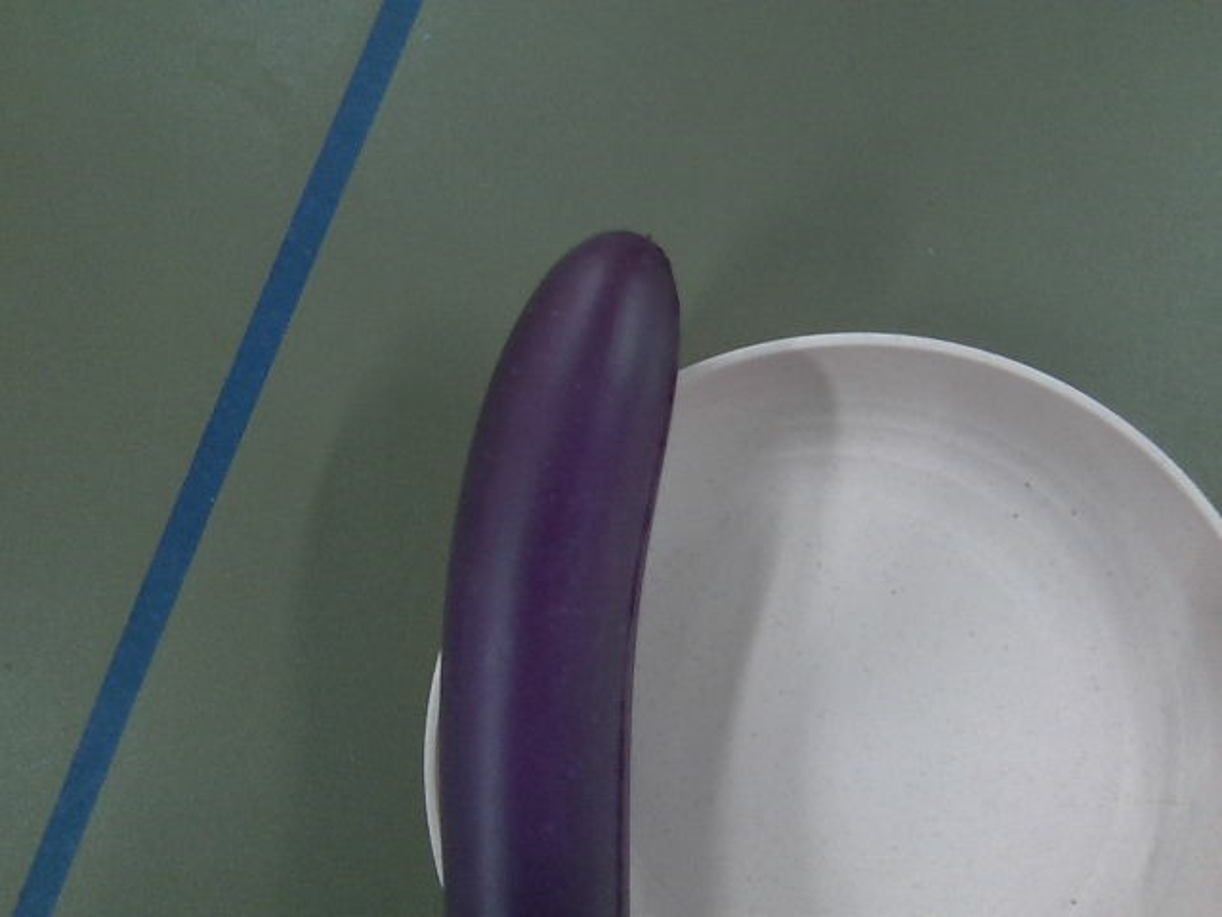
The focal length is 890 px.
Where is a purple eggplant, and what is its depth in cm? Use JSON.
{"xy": [554, 591], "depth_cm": 16.6}
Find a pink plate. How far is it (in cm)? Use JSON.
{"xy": [917, 652], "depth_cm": 22.4}
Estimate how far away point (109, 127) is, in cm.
24.5
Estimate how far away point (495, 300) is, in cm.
23.8
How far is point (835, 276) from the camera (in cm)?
23.4
